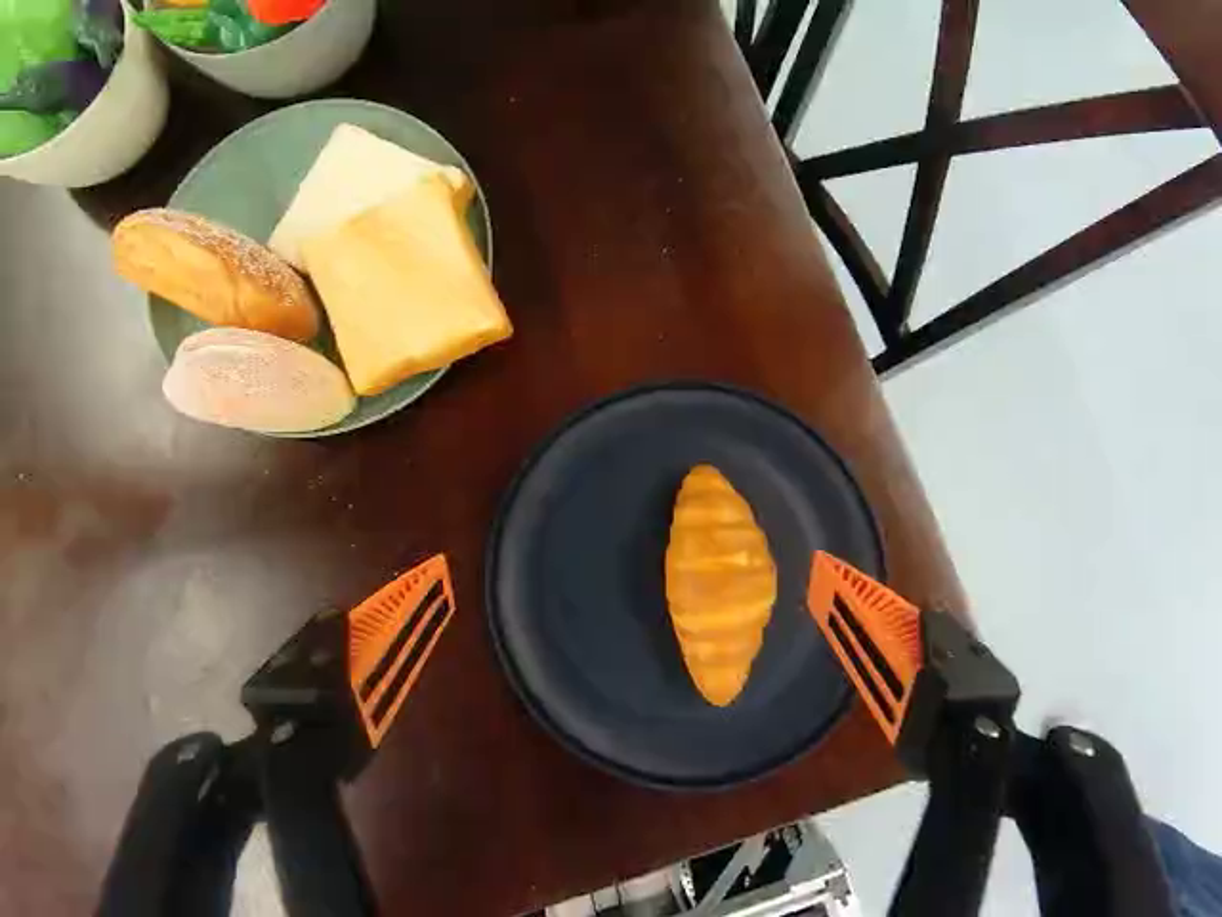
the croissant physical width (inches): 2.6
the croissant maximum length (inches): 5.6
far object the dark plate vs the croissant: dark plate
